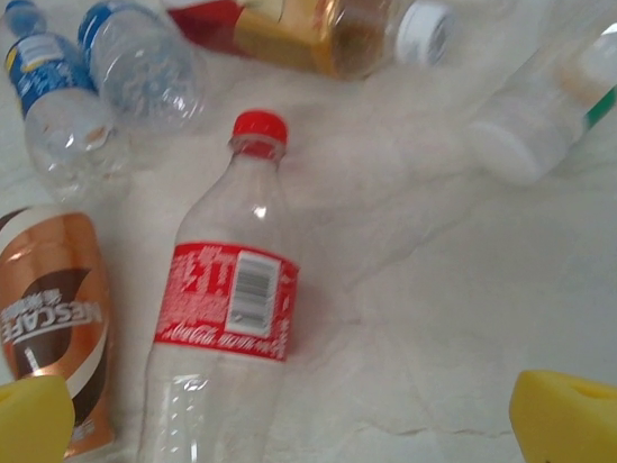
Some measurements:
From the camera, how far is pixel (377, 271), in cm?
Pixel (377, 271) sits about 22.8 centimeters away.
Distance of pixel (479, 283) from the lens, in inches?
8.3 inches.
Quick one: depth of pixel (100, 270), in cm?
Depth: 25.3 centimeters.
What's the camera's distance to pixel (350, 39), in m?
0.235 meters or so.
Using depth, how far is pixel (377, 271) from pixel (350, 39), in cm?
Around 12.3 centimeters.
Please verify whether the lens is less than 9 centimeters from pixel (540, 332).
No.
